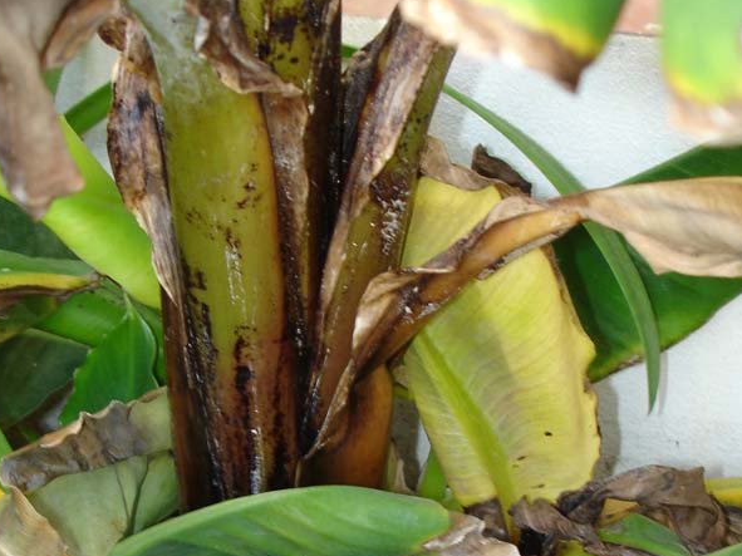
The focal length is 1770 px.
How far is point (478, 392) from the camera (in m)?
1.08
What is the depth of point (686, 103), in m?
0.56
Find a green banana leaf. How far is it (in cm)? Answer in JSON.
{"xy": [251, 547], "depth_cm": 95.4}
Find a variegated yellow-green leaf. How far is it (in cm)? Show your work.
Location: (500, 367)
Opposite edges: (448, 185), (536, 497)
Span in the image = √((536 − 448)² + (497 − 185)²) = 324 px
Real span ≈ 19.7 cm
Depth = focal length × real span ÷ span in the image = 1770 × 19.7 ÷ 324 = 107.6 cm
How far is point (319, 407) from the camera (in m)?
0.99
